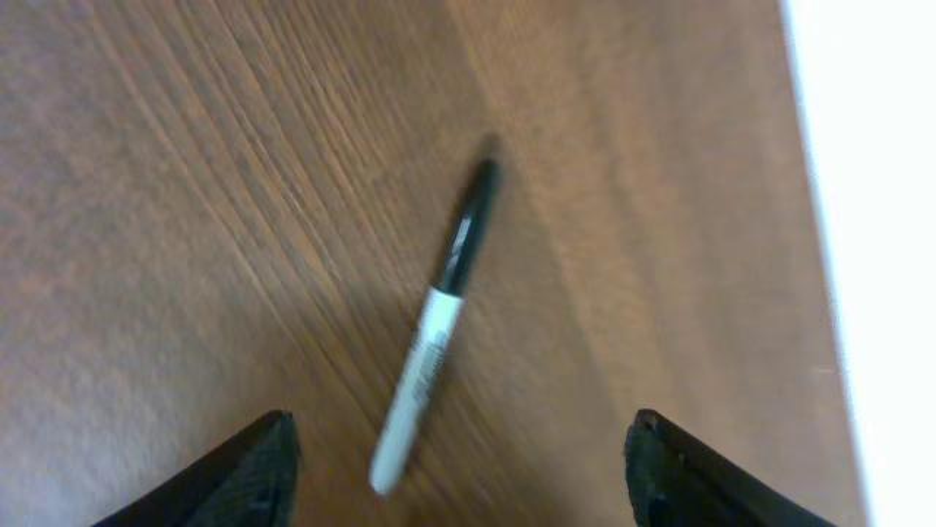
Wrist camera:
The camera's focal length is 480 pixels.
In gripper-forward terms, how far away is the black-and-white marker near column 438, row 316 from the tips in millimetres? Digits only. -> 87
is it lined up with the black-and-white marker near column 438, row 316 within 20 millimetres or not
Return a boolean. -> False
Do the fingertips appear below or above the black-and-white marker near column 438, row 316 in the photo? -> Below
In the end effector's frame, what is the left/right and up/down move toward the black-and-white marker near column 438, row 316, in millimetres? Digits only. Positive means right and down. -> -12, 28
